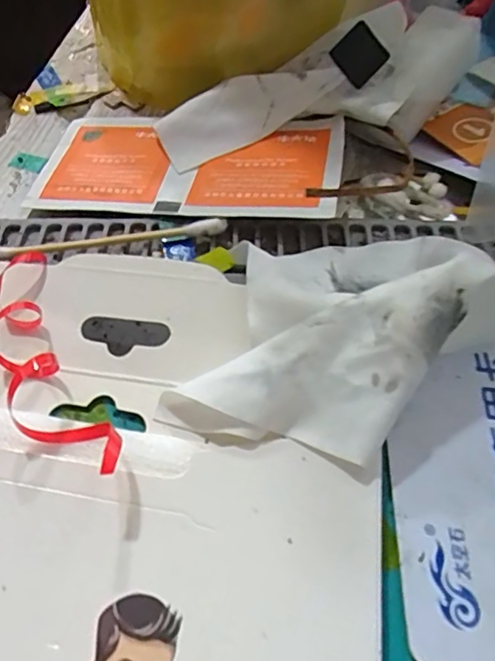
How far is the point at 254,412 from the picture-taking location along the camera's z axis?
0.372ft

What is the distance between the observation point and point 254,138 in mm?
180

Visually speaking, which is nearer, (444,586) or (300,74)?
(444,586)

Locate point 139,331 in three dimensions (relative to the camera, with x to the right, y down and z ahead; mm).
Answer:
(-26, 0, 131)

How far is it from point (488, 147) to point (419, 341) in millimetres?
103

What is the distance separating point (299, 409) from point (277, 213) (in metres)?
0.066

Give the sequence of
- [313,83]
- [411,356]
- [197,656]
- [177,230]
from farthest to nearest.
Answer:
[313,83] > [177,230] > [411,356] > [197,656]

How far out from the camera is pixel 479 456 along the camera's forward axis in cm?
12.1

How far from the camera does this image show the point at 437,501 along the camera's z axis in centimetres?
11.4

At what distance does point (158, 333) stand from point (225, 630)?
64mm

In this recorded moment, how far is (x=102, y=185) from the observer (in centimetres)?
17.2

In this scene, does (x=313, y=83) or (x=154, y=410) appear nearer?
(x=154, y=410)

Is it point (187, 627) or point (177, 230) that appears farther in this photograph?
point (177, 230)

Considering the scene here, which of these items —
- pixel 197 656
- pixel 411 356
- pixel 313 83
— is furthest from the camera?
pixel 313 83

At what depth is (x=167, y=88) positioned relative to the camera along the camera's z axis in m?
0.214

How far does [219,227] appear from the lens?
15.8 cm

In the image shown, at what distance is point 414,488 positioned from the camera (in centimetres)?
11.5

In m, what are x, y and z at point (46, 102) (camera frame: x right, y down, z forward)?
(-0.080, -0.091, 0.212)

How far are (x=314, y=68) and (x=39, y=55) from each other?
1.323 m

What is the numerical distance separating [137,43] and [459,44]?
0.113 m

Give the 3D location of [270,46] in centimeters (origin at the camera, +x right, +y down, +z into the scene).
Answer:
(0.8, -10.1, 19.4)

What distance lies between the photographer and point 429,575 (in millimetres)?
105

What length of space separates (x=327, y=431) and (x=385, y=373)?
0.017 m
